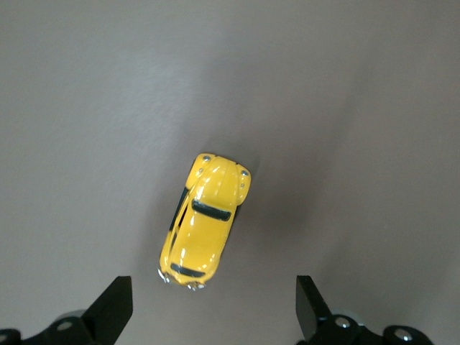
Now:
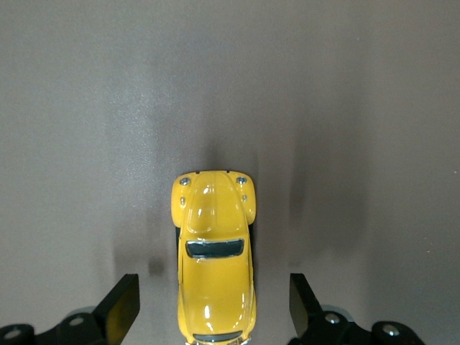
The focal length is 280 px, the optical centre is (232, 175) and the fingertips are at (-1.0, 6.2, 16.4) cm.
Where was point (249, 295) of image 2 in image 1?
[218, 254]
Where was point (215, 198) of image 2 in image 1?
[223, 178]
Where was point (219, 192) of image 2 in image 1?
[227, 175]
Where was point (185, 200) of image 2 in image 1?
[202, 171]
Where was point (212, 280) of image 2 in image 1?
[199, 230]
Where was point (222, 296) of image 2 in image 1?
[200, 244]
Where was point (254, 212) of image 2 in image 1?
[244, 198]
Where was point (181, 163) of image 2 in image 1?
[206, 145]
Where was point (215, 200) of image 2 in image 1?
[223, 180]
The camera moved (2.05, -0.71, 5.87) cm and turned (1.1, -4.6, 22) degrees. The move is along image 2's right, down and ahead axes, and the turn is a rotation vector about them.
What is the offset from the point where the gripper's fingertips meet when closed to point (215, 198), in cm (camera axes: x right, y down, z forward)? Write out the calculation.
In image 1: (223, 178)
Lens distortion: small
With the camera's turn undone = (223, 178) rotated by (-1.1, 4.6, -22) degrees = (248, 182)
Shift in x = 248 - 215 = 33 px
Pixels from centre = 248 - 232 = 16 px
Depth = (focal length · move right - pixels from centre · move ahead) / shift = (280 · 2.05 - 16 · 5.87) / 33 = (574 - 93.92) / 33 = 480.08 / 33 = 14.5 cm
Right of the camera = (x - centre x) · depth / focal length = (215 - 232) · 14.5 / 280 = -0.9 cm
Down from the camera = (y - centre y) · depth / focal length = (198 - 175) · 14.5 / 280 = 1.2 cm
Offset = (right, down, depth) - fingertips = (-0.9, 1.2, 14.5) - (-1.0, 6.2, 16.4) = (0.1, -5.0, -1.9) cm
If I closed now, would that point be between the fingertips? no
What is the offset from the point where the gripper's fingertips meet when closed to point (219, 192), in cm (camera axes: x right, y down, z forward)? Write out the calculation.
In image 1: (227, 175)
Lens distortion: small
With the camera's turn undone = (227, 175) rotated by (-1.1, 4.6, -22) degrees = (250, 178)
Shift in x = 250 - 219 = 31 px
Pixels from centre = 250 - 232 = 18 px
Depth = (focal length · move right - pixels from centre · move ahead) / shift = (280 · 2.05 - 18 · 5.87) / 31 = (574 - 105.66) / 31 = 468.34 / 31 = 15.1 cm
Right of the camera = (x - centre x) · depth / focal length = (219 - 232) · 15.1 / 280 = -0.7 cm
Down from the camera = (y - centre y) · depth / focal length = (192 - 175) · 15.1 / 280 = 0.9 cm
Offset = (right, down, depth) - fingertips = (-0.7, 0.9, 15.1) - (-1.0, 6.2, 16.4) = (0.3, -5.3, -1.3) cm
If I closed now, would that point be between the fingertips? no
